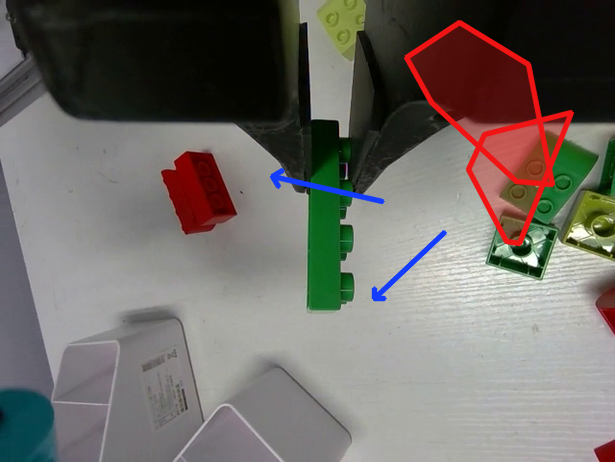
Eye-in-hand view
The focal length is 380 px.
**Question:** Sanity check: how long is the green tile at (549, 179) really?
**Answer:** 1.8 in

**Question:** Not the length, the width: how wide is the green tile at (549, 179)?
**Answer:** 1.2 in

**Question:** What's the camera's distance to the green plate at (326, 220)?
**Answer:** 4.8 in

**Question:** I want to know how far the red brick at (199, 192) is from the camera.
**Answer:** 12.8 in

